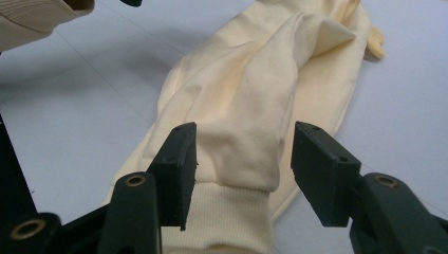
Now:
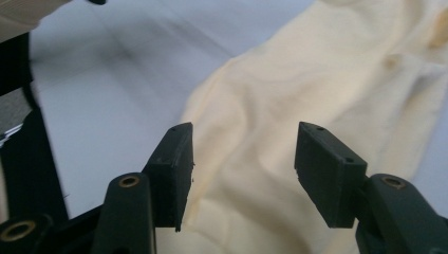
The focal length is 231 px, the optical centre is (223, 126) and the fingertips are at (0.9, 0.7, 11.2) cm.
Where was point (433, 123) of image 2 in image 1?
[352, 89]
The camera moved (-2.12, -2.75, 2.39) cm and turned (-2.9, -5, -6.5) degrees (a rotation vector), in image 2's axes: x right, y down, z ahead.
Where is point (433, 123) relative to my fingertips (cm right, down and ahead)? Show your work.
Same point in image 1: (352, 89)
Lens distortion: small
Without the rotation = (352, 89) rotated by (2.9, 5, 6.5) degrees = (385, 92)
Disparity in x = 385 − 433 = -48 px
Pixels from centre = 385 − 223 = 162 px
Depth = (focal length × move right − pixels from centre × move ahead) / disparity = (231 × (-2.12) − 162 × 2.39) / (-48) = (-489.72 − 387.18) / (-48) = -876.9 / (-48) = 18.3 cm
Right of the camera ≈ 16.9 cm
Down from the camera ≈ -0.3 cm
From the fingertips = (right, down, depth) − fingertips = (16.9, -0.3, 18.3) − (0.9, 0.7, 11.2) = (16.0, -1.0, 7.1) cm
Between the fingers? no
